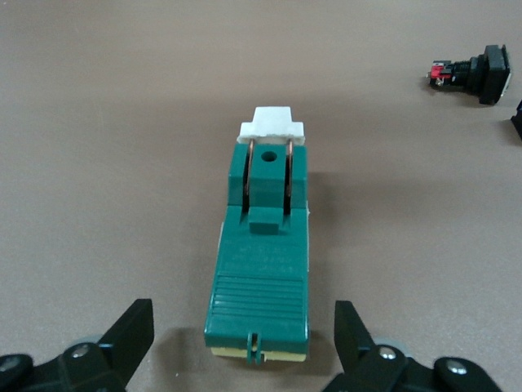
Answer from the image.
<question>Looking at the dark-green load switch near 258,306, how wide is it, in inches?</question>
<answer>Roughly 1.7 in</answer>
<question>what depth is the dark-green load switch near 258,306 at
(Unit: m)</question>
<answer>Roughly 0.135 m</answer>
